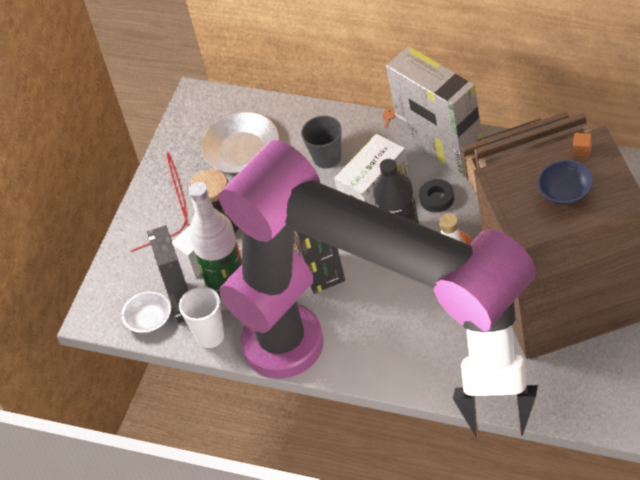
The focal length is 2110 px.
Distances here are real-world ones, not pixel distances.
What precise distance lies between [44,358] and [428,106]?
0.959 m

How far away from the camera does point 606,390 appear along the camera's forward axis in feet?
11.641

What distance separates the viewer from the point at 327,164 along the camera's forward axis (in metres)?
3.926

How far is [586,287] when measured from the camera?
137.80 inches

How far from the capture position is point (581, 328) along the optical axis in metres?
3.585

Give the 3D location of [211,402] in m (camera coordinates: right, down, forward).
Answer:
(-0.237, 0.354, 4.598)

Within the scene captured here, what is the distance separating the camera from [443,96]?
3.734m

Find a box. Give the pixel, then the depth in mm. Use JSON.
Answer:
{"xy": [433, 107], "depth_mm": 3776}

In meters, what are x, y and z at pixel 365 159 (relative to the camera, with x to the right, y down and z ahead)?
(0.083, -0.147, 3.845)

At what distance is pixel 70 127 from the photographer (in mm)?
4105

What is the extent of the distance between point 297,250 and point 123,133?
749mm

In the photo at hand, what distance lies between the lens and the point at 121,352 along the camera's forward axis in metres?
3.765

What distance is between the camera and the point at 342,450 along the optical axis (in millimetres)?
4472

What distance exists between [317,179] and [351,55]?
2.801 feet

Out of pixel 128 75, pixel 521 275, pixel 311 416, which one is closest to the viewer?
pixel 521 275

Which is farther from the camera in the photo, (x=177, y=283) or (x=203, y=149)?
(x=203, y=149)

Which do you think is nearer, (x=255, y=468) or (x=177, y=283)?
(x=255, y=468)

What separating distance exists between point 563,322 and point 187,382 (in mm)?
1304
